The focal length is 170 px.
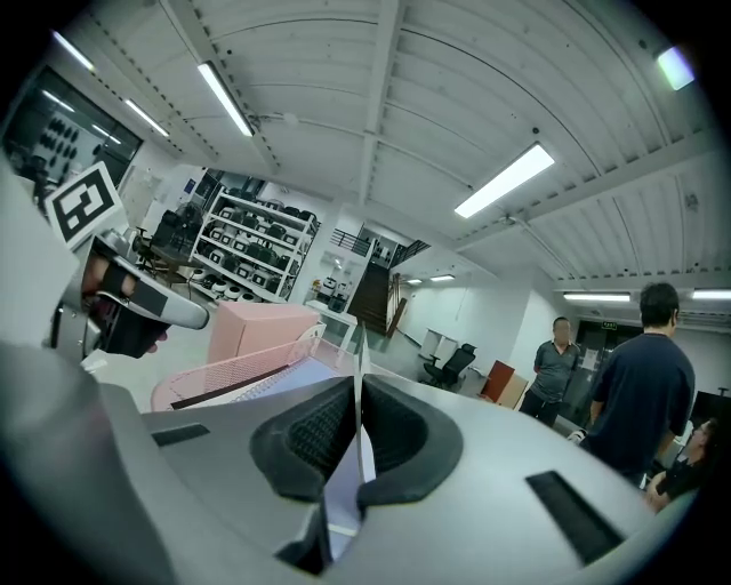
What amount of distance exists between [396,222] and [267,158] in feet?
8.958

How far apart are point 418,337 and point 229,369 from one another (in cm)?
566.0

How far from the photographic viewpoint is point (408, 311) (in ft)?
17.625

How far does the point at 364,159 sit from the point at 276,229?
6.043ft

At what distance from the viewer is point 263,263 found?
2616mm

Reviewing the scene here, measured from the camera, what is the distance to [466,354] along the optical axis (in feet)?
8.697

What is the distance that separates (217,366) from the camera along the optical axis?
14.3cm

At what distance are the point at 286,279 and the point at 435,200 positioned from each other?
2.665 metres

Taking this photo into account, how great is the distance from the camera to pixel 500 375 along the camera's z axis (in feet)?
7.136

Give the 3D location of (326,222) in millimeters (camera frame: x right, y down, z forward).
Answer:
(-664, -1226, 2992)

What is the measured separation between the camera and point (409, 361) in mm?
3616

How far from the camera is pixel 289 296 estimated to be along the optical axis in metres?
2.899

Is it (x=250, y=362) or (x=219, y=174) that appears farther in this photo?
(x=219, y=174)

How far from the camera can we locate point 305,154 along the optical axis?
2342 mm

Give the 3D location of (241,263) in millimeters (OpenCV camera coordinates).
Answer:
(-2217, -478, 2772)

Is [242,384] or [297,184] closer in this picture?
[242,384]

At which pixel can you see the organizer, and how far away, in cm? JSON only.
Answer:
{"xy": [223, 371], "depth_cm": 15.1}

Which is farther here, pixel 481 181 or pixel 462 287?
pixel 462 287
